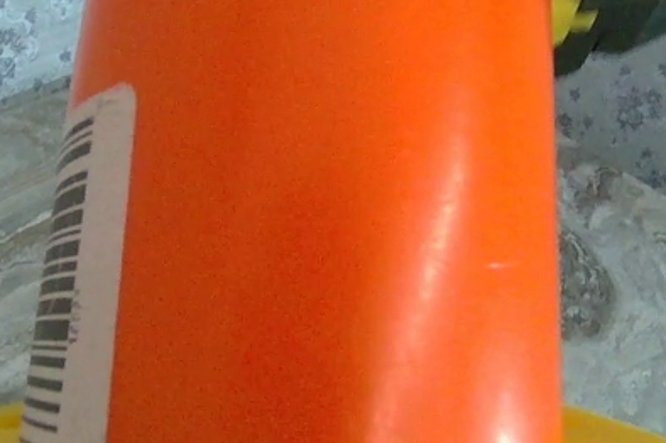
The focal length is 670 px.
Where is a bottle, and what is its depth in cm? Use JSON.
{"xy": [308, 159], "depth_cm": 5.1}
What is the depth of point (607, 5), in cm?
11.6
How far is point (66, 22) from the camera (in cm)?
53.9
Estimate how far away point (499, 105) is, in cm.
5.7
